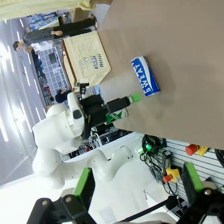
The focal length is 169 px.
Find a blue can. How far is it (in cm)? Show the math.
Pixel: (145, 77)
Edges: (137, 57), (153, 94)
Size in pixels = sqrt((153 - 137)**2 + (94 - 57)**2) = 40 px
True size ~ 12.7 cm
Distance from the camera = focal length * true size / size in pixels = 169 * 12.7 / 40 = 53.7 cm
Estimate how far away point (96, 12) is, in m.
2.48
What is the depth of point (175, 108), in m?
0.49
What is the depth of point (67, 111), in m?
0.46
